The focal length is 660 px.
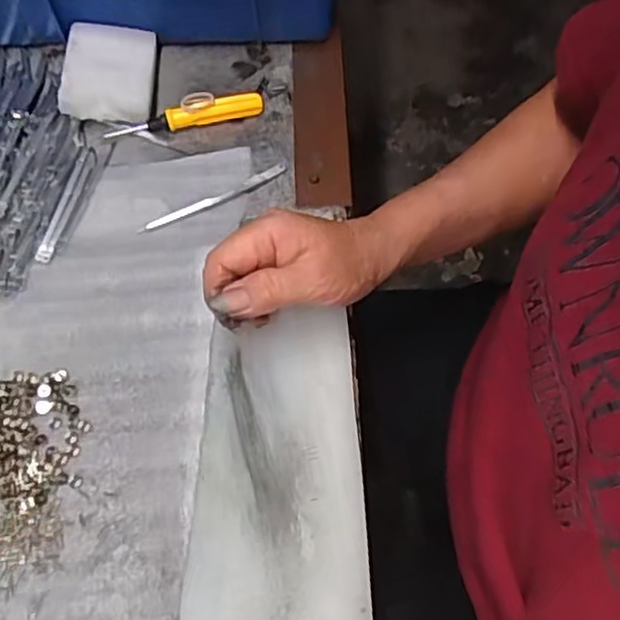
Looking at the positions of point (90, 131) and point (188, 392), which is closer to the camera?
point (188, 392)

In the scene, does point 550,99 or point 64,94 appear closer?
point 550,99

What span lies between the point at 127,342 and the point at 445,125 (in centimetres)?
95.4

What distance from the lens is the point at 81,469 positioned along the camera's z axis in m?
0.374

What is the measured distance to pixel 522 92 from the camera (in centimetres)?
127.5

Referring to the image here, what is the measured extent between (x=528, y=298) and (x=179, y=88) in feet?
1.064

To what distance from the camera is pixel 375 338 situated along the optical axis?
0.528 metres

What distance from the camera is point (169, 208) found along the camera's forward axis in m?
0.444

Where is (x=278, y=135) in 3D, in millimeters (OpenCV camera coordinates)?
(-22, -126, 471)

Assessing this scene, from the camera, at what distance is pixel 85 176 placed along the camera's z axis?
45.7cm

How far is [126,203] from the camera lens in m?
0.451

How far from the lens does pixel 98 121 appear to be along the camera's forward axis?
470 mm

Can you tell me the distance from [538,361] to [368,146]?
951mm

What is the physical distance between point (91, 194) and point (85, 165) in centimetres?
2.5

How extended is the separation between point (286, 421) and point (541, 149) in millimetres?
217

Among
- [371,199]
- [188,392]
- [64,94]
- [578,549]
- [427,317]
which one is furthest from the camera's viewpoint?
[371,199]

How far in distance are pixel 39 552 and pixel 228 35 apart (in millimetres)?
366

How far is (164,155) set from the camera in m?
0.466

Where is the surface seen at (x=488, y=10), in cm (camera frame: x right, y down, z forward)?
(38.2, -63.9, 135.5)

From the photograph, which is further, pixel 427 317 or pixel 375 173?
pixel 375 173

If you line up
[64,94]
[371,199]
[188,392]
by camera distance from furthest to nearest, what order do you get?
1. [371,199]
2. [64,94]
3. [188,392]

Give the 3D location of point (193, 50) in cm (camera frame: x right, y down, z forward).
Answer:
(-8.9, -20.2, 50.8)

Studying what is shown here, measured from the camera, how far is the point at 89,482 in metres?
0.371
